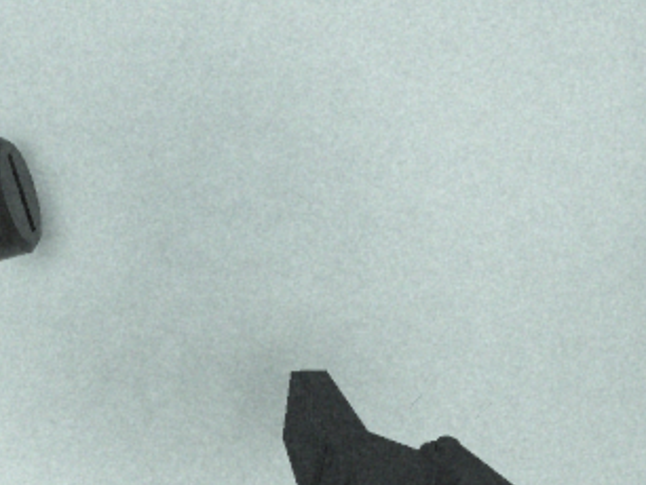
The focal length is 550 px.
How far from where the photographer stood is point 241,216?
189 mm

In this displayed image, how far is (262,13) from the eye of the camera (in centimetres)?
17.1

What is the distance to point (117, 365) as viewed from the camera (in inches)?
7.58

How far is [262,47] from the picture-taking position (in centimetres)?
17.4

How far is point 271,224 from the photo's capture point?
193 millimetres

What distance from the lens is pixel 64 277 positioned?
177mm

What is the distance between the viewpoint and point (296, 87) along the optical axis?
0.18 m

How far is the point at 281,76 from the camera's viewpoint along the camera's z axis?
0.18 m

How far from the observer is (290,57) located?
7.01 inches
